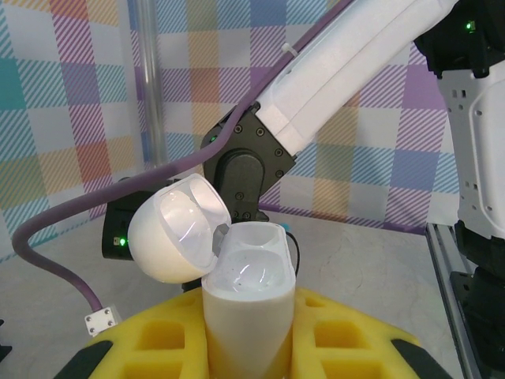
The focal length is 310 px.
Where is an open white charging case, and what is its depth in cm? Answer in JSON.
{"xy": [246, 316], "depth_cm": 6.0}
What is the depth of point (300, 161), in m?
0.783
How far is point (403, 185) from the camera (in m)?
0.703
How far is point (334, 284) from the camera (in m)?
0.487
